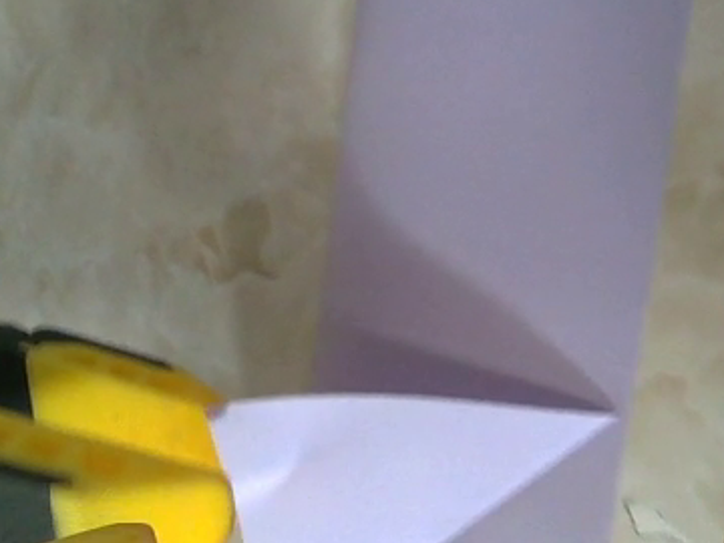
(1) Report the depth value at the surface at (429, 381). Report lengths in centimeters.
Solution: 20.6 cm
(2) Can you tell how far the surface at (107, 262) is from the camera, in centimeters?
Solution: 33.1 cm
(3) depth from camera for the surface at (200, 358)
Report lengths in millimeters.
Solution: 281 mm
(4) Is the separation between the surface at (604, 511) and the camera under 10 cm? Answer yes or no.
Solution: no
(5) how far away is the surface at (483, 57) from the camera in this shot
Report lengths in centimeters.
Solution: 19.6 cm
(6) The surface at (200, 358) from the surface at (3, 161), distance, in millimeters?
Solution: 202 mm
